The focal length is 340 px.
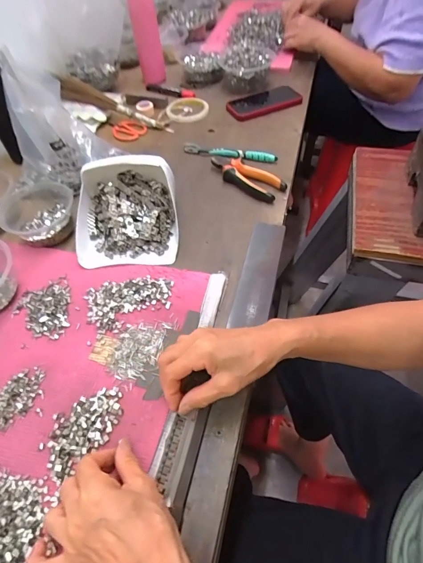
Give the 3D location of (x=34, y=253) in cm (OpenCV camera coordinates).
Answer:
(-27.4, -4.4, 52.7)

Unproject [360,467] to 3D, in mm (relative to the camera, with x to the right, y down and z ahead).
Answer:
(217, 271, 497)

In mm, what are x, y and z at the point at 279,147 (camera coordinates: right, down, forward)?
(136, -268, 683)

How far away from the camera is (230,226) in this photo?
22.24 inches

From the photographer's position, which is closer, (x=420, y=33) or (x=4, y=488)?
(x=4, y=488)

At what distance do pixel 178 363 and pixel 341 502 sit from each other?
22.38 inches

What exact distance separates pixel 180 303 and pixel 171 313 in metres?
0.019

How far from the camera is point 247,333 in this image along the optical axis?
343mm

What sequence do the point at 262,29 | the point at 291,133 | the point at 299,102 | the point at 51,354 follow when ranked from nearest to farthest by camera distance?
the point at 51,354
the point at 291,133
the point at 299,102
the point at 262,29

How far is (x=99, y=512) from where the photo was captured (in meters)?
0.261

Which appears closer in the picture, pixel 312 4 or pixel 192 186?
pixel 192 186

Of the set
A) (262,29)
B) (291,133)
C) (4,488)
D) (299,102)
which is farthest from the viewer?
(262,29)

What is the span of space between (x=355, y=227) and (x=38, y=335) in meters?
0.515

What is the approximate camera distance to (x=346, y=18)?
113.3 cm

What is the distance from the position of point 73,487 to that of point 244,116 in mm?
745

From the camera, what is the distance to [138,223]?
522mm

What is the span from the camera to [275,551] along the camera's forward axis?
477 millimetres

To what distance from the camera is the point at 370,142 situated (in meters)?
1.111

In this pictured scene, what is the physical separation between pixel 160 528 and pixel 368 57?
3.359ft

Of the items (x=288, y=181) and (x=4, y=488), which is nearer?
(x=4, y=488)

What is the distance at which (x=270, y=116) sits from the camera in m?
0.749

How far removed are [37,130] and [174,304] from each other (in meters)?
0.352

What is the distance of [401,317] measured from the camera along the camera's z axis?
36.5cm
